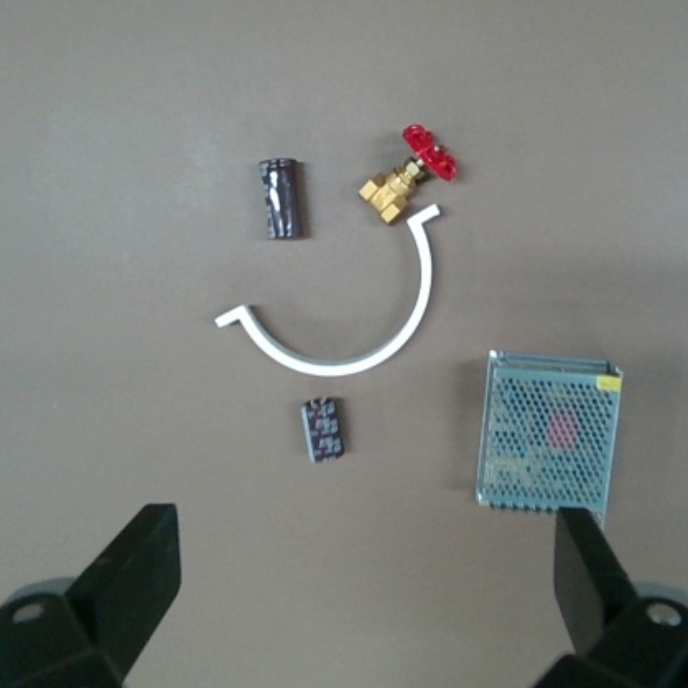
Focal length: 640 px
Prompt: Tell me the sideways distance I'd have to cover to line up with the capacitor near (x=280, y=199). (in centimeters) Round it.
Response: left 9

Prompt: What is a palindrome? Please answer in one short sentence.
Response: A palindrome is a word or phrase that reads the same forwards and backwards.

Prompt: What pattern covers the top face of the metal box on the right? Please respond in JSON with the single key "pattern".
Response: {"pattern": "perforated grid of small holes"}

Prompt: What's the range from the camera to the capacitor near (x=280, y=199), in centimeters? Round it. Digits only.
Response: 50

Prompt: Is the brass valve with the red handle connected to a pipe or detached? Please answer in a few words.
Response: Detached from any pipe

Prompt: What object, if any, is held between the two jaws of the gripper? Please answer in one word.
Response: Nothing

